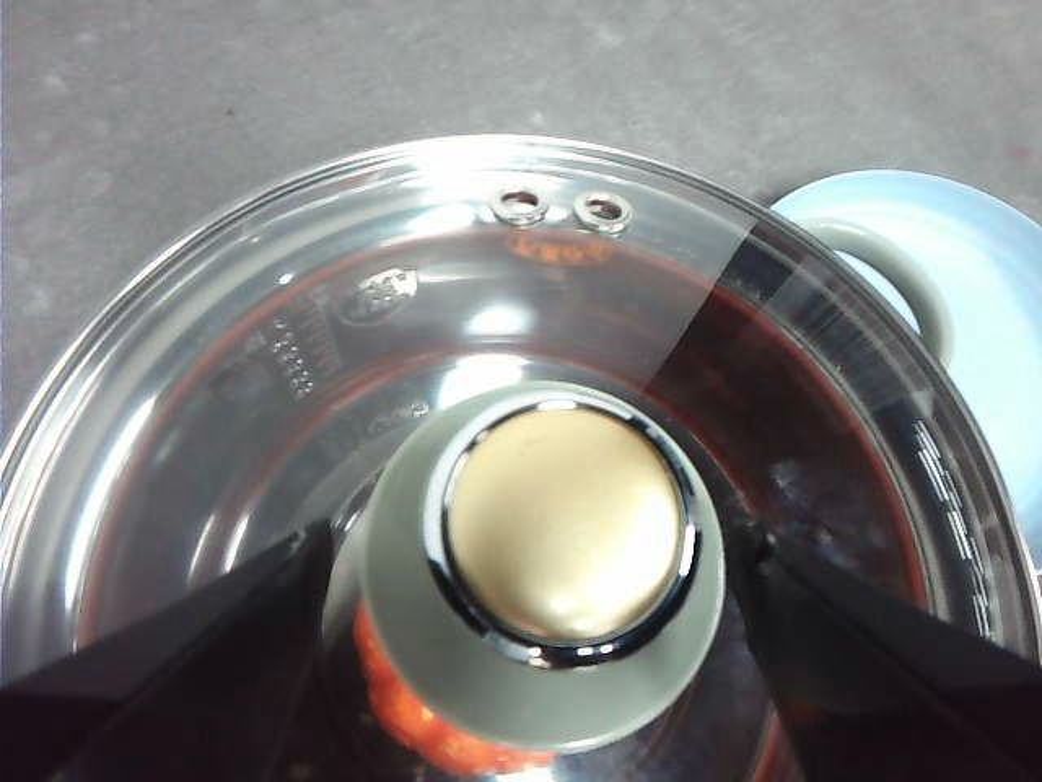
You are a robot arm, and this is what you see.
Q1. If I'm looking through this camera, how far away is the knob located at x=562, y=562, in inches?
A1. 4.5 in or so.

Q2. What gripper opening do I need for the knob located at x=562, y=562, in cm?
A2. That'd be about 3.7 cm.

